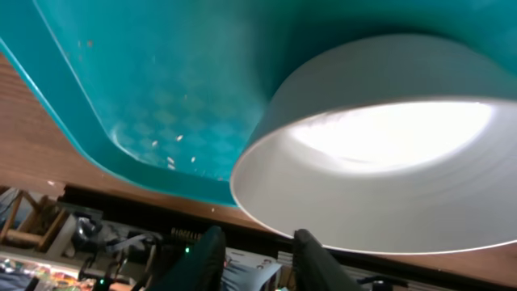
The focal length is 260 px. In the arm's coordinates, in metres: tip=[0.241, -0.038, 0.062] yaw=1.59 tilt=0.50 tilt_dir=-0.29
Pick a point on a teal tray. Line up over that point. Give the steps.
Teal tray: pixel (153, 75)
Spot straight below the gripper: (279, 108)
Gap right in the image ≈ -0.064 m
Gap up in the image ≈ 0.013 m
Image right, in the arm's axes = (cos(yaw), sin(yaw)) = (cos(1.59), sin(1.59)) = (-0.019, 1.000)
Image up, in the arm's axes = (-sin(yaw), cos(yaw)) = (-1.000, -0.019)
Move = gap right · image right + gap up · image up = -0.064 · (-0.019, 1.000) + 0.013 · (-1.000, -0.019) = (-0.012, -0.064) m
Target = tip + move = (0.241, -0.038) + (-0.012, -0.064) = (0.229, -0.102) m
Distance to move = √((-0.012)² + (-0.064)²) = 0.065 m
Lined up before moving (within 0.02 m)? 0.065 ≥ 0.02, so no
